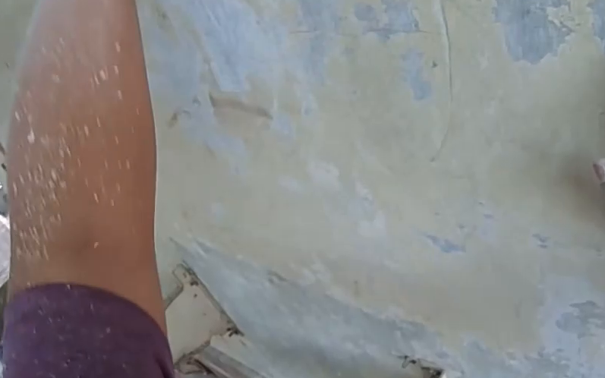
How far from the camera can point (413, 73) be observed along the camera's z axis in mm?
324

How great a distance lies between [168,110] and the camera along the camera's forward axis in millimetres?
588

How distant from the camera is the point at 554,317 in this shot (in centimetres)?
39.7

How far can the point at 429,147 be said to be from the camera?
14.05 inches

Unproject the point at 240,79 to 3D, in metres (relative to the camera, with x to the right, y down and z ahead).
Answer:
(-0.063, -0.109, 0.456)

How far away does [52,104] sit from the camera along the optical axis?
19.8 centimetres

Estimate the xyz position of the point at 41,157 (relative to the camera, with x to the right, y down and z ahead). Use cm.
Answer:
(-12.2, -1.5, 19.3)

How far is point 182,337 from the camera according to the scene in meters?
1.008

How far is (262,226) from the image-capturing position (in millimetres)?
631

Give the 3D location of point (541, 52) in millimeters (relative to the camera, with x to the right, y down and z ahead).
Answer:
(145, -85, 251)

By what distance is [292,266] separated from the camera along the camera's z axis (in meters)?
0.661

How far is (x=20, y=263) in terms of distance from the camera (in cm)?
18.7
